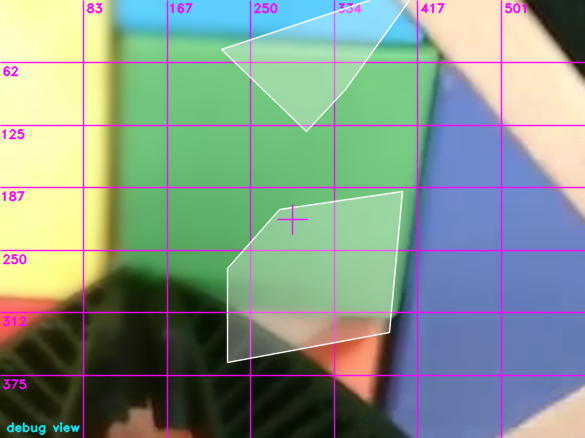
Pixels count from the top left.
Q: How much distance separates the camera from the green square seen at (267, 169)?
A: About 12.6 centimetres
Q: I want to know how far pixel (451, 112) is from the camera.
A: About 12.3 centimetres
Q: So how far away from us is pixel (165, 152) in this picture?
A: About 12.3 centimetres
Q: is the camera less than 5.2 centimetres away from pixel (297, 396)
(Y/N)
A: N
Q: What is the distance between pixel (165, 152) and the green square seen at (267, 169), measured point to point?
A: About 1.4 centimetres
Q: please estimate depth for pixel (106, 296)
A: About 12.4 centimetres
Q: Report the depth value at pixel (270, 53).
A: About 11.8 centimetres
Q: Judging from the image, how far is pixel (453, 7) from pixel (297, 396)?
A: About 5.0 centimetres
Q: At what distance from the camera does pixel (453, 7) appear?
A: About 11.6 centimetres
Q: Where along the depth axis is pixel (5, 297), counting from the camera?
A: About 13.2 centimetres
